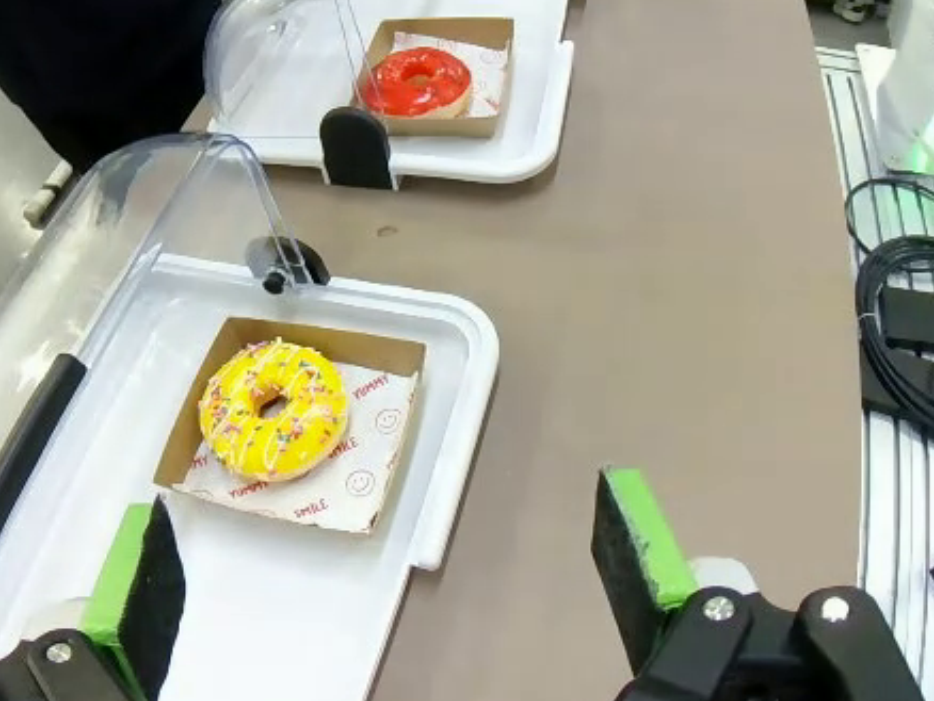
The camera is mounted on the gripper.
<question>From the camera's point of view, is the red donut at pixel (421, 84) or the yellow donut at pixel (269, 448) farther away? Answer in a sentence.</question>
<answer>Between the yellow donut at pixel (269, 448) and the red donut at pixel (421, 84), the one lying at greater depth is the red donut.</answer>
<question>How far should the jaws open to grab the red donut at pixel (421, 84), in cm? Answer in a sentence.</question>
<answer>Width-wise, the red donut at pixel (421, 84) comes in at 8.2 cm.</answer>
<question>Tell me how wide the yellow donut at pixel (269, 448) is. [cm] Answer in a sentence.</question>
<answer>To grasp the yellow donut at pixel (269, 448), the gripper must open about 9.0 cm.</answer>
